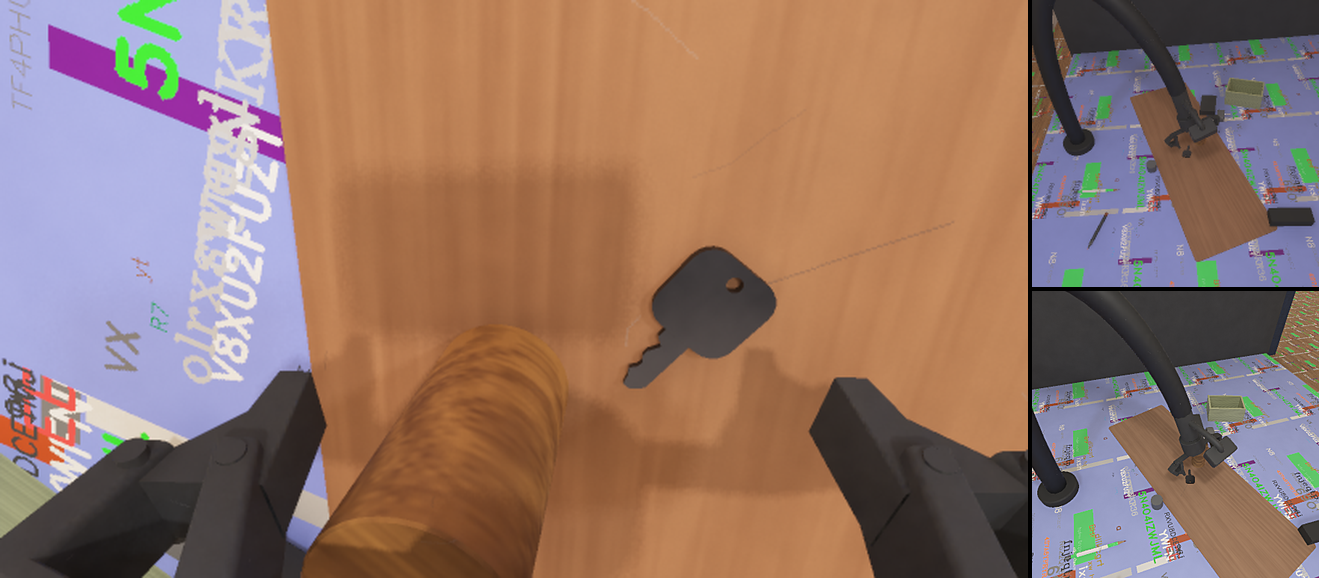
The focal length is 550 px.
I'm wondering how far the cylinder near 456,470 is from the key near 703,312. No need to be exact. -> Estimated: 7 cm.
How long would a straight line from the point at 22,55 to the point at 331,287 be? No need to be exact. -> 11 cm
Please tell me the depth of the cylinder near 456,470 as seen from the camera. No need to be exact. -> 10 cm or so.
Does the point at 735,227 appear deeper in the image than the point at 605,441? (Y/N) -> N.
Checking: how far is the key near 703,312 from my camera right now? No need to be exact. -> It's roughly 14 cm from the lens.
